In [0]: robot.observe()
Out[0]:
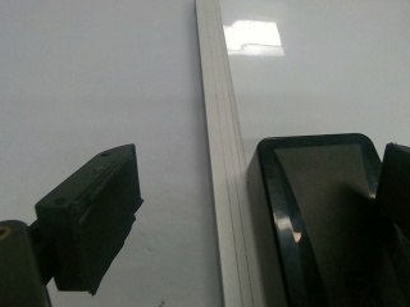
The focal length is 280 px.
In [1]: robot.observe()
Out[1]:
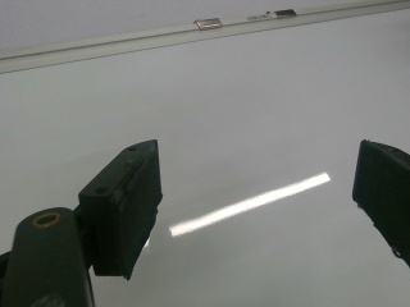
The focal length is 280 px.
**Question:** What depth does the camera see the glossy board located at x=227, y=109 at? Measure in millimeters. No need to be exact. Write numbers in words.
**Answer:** one hundred eighty millimetres

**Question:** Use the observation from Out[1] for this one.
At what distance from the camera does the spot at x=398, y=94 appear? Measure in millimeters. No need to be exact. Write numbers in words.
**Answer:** two hundred four millimetres

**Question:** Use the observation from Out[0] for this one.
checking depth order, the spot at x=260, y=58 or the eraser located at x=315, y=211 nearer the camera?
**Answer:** the eraser located at x=315, y=211

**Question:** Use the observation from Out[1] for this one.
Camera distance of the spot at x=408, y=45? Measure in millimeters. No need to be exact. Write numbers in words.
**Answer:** two hundred thirty-seven millimetres

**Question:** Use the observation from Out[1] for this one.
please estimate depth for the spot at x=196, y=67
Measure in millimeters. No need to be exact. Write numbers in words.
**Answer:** one hundred ninety-seven millimetres

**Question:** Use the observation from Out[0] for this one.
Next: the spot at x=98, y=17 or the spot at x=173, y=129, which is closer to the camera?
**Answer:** the spot at x=173, y=129

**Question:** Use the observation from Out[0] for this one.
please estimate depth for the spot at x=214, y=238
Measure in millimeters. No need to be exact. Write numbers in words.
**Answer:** one hundred twenty-eight millimetres

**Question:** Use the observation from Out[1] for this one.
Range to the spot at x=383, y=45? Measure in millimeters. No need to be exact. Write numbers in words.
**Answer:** two hundred thirty-four millimetres

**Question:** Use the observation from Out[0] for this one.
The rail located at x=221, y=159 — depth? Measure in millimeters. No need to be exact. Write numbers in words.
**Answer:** one hundred thirty-four millimetres

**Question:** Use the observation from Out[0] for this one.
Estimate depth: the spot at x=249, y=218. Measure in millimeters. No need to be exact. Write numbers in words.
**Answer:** one hundred twenty millimetres

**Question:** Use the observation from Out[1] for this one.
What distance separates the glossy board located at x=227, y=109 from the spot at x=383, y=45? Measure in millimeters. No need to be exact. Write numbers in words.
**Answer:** one hundred sixty-nine millimetres

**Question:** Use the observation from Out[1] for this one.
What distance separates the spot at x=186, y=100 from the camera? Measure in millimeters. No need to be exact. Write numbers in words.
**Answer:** one hundred eighty-one millimetres

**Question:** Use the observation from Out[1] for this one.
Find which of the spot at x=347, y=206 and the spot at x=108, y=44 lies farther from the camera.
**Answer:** the spot at x=108, y=44

